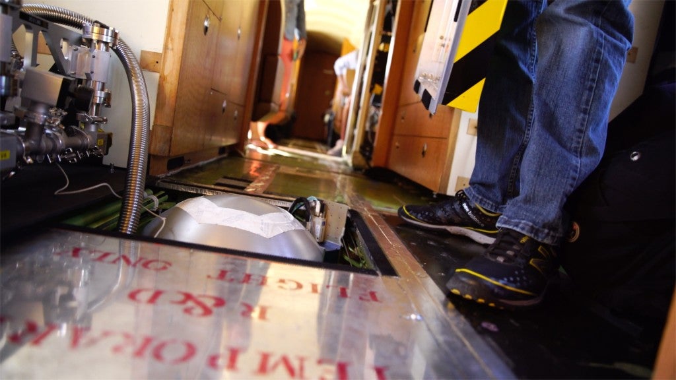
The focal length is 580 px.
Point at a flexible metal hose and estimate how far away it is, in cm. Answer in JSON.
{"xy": [137, 115], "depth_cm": 137.1}
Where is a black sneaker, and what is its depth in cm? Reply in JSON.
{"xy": [507, 272], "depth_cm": 112.9}
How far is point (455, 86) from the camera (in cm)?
176.1
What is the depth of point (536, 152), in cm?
120.2
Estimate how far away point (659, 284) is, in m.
1.03
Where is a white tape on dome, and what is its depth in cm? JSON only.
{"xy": [241, 218], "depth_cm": 131.7}
